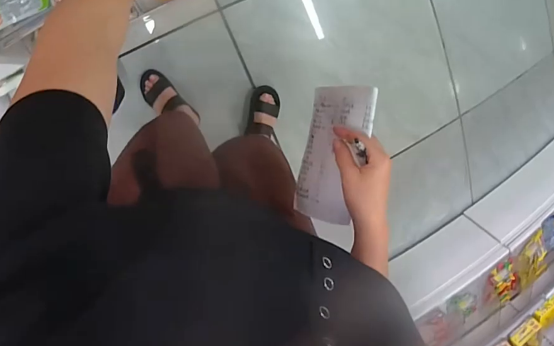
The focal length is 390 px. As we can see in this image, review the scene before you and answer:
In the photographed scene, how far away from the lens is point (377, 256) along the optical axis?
1.579ft

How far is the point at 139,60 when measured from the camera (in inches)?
44.64

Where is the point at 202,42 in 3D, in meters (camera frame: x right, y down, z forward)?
(-0.232, -0.412, 1.165)

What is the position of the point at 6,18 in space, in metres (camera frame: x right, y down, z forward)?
(-0.441, -0.240, 0.484)

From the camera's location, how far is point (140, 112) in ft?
3.700

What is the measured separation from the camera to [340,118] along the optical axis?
0.529 metres

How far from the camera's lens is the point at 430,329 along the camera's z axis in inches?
51.67

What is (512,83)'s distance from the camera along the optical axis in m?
1.421

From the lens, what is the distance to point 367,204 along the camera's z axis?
47.7 centimetres

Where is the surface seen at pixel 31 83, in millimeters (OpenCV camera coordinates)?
(-170, -57, 225)

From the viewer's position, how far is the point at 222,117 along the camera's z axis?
1262 millimetres

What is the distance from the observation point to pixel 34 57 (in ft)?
0.782
